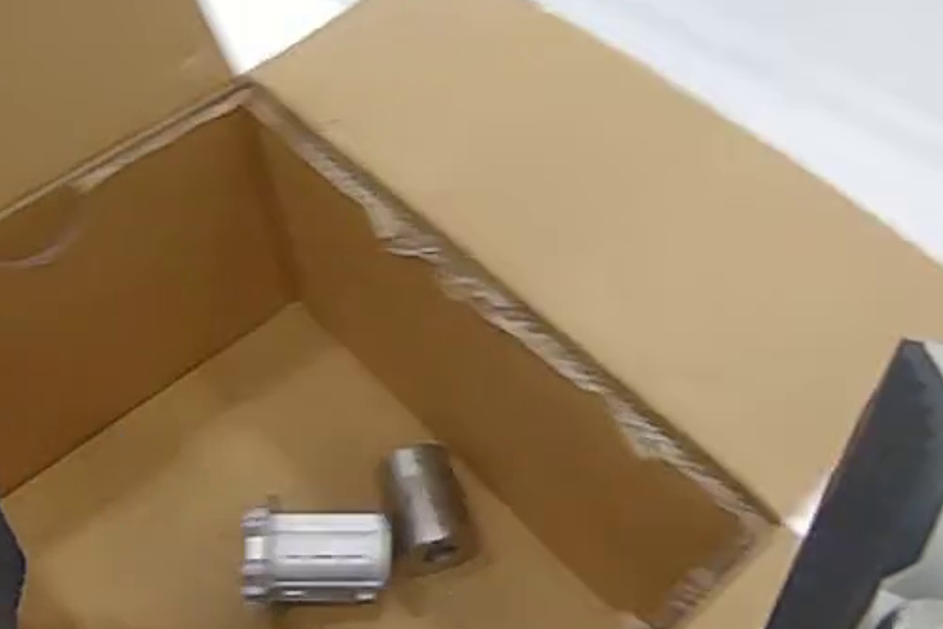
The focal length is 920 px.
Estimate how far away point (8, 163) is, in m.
0.38
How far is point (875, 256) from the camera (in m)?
0.33
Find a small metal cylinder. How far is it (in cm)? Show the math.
Location: (419, 485)
Edge pixels: (411, 446), (442, 565)
Span in the image = √((442 − 411)² + (565 − 446)²) = 123 px
True span ≈ 5.6 cm
Distance = focal length × true span ÷ span in the image = 920 × 5.6 ÷ 123 = 41.9 cm
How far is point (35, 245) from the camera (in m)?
0.40
